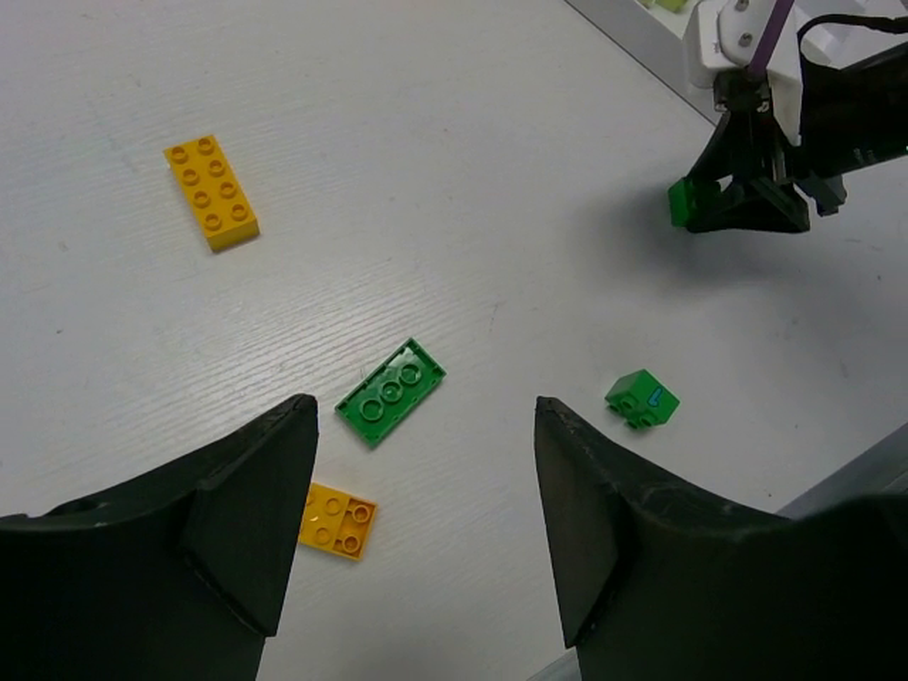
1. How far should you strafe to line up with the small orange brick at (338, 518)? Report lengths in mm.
left by 52 millimeters
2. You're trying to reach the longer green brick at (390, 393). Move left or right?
left
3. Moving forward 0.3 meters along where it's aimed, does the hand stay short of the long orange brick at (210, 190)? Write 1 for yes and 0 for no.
0
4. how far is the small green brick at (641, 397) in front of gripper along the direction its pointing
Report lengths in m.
0.113 meters
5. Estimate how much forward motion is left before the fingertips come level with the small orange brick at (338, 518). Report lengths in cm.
3.6 centimeters
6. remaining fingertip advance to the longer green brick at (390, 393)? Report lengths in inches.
4.3 inches
